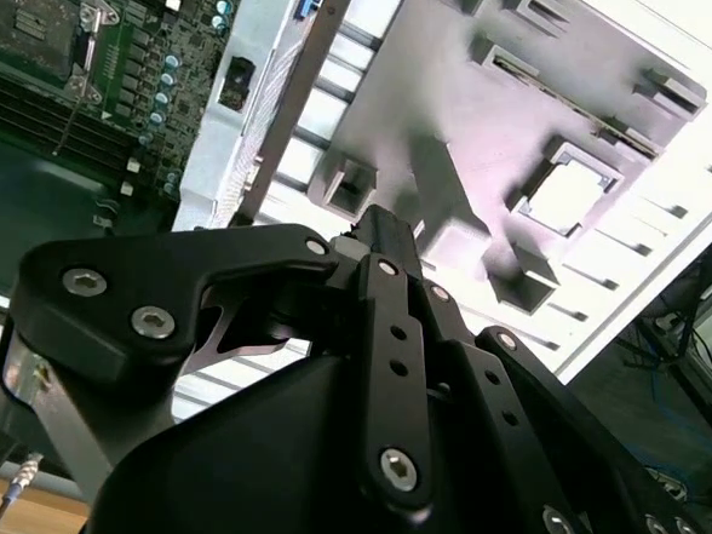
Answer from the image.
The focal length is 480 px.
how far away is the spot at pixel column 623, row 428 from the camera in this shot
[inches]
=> 67.0 in.
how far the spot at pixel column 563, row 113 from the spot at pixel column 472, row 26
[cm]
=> 9.1 cm.
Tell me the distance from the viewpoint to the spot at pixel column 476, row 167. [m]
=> 0.364 m.
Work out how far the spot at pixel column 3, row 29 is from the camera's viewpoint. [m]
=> 0.304 m.
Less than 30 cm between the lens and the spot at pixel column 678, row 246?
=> No.
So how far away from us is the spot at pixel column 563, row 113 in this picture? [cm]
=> 34.2 cm.
